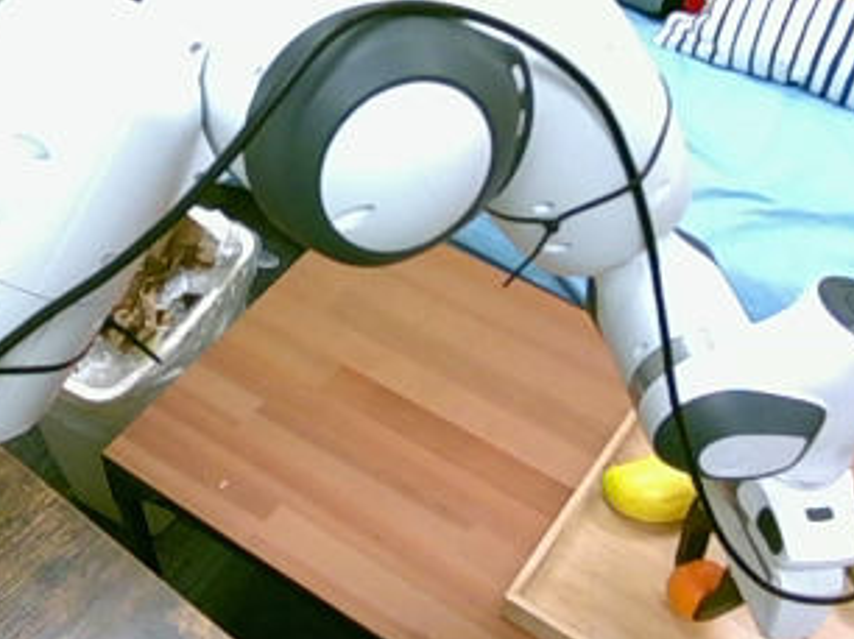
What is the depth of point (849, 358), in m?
0.716
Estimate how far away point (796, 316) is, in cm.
73.4
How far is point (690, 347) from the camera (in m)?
0.743
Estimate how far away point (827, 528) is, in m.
0.788
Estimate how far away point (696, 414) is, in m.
0.720
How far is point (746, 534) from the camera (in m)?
0.867
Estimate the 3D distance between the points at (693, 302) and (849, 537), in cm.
20.3
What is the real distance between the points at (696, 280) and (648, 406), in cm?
9.6
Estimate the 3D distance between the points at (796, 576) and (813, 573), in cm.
1.3
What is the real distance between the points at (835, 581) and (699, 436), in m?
0.186
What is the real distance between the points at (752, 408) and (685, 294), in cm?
9.7
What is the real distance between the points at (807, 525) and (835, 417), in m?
0.098
